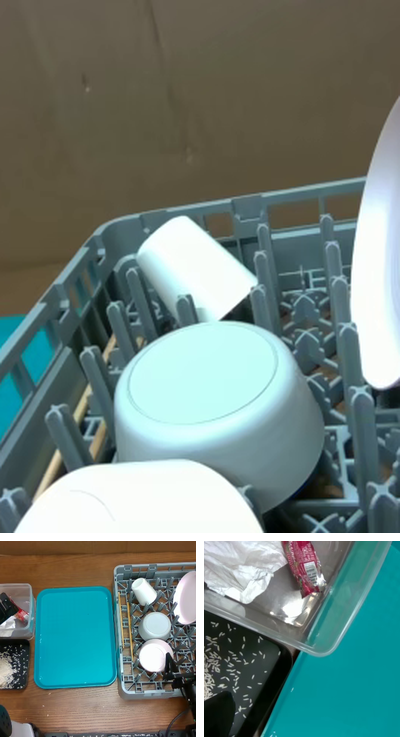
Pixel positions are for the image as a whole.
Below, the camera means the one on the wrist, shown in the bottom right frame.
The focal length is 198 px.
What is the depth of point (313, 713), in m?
0.321
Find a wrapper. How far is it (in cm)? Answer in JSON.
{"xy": [300, 553], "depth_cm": 23.5}
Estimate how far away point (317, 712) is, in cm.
32.4
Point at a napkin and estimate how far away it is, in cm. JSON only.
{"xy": [214, 553], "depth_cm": 19.4}
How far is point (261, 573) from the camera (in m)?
0.228
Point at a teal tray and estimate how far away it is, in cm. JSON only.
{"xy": [377, 656], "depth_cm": 34.8}
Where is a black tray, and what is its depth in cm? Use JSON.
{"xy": [265, 662], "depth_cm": 27.7}
